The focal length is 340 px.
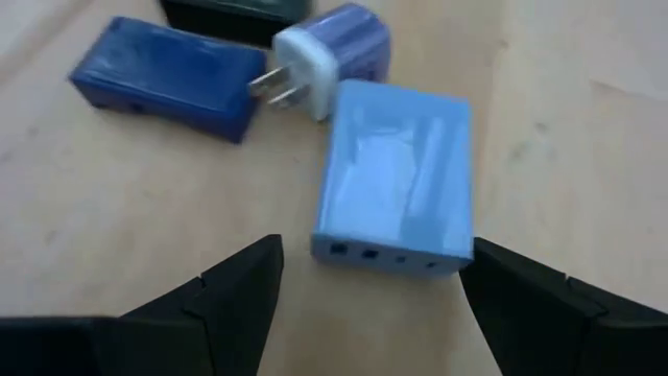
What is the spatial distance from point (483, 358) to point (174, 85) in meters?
0.134

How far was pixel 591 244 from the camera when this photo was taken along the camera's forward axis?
122 mm

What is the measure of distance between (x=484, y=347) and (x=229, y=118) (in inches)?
4.34

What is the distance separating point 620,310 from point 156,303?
0.084 meters

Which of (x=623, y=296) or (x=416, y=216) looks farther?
(x=623, y=296)

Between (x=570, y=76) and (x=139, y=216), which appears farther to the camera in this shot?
(x=570, y=76)

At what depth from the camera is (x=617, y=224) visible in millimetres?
126

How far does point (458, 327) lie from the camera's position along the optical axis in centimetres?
10.5

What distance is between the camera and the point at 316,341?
3.94 inches

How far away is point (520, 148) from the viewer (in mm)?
138

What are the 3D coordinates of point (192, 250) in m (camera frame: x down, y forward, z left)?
(0.019, 0.109, 0.046)

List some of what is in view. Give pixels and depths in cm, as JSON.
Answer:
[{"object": "light-blue block", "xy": [397, 178], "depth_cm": 9.4}, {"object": "blue plug adapter", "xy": [332, 47], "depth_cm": 11.1}, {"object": "blue rectangle", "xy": [168, 73], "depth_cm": 11.8}]

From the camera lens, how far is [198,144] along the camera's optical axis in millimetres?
126

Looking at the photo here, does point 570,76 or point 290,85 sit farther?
point 570,76

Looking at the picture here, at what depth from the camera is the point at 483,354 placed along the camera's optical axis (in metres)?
0.102

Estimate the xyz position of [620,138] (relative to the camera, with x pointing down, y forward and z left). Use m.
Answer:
(-0.023, 0.145, -0.123)

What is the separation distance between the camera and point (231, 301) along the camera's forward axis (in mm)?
68
